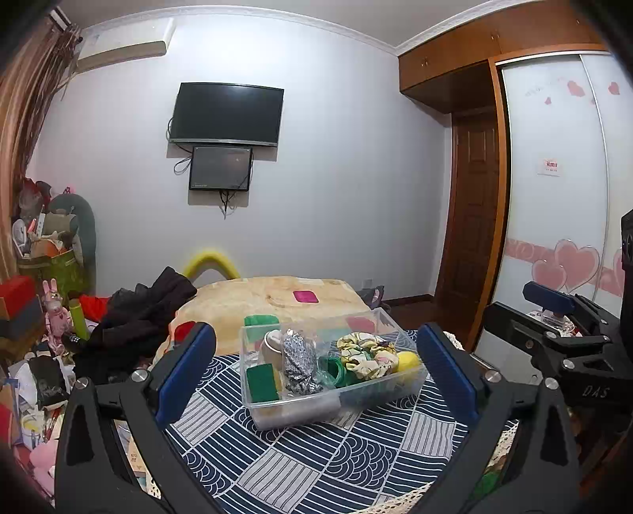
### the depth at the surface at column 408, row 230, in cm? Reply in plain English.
The surface at column 408, row 230 has a depth from the camera of 211.9 centimeters.

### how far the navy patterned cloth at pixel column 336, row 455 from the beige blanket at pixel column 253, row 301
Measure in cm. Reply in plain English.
The direct distance between the navy patterned cloth at pixel column 336, row 455 and the beige blanket at pixel column 253, row 301 works out to 59.6 centimeters.

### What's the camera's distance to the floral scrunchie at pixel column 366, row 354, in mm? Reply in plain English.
Seen from the camera, the floral scrunchie at pixel column 366, row 354 lies at a depth of 310 millimeters.

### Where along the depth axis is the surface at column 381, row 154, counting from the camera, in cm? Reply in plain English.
The depth of the surface at column 381, row 154 is 183.9 centimeters.

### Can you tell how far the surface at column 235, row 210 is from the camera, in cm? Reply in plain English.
The camera is separated from the surface at column 235, row 210 by 153.8 centimeters.

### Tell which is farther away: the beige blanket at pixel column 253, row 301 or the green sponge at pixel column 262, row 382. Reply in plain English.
Of the beige blanket at pixel column 253, row 301 and the green sponge at pixel column 262, row 382, the one sitting further away is the beige blanket.

